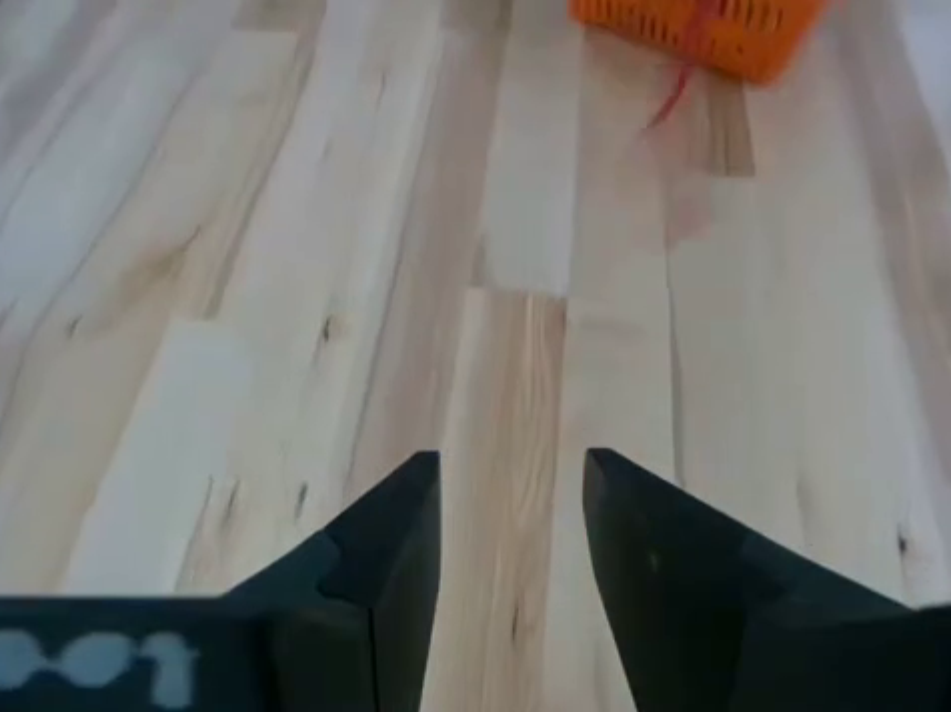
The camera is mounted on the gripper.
### Do the fingers need to come up or go down in the wrist cam's view to aim at the bin near 725,31?
up

### need to line the fingers up with the bin near 725,31, which way, left or right?
right

### In the approach direction, what's the distance between the fingertips and the bin near 725,31? In millimetres, please.
278

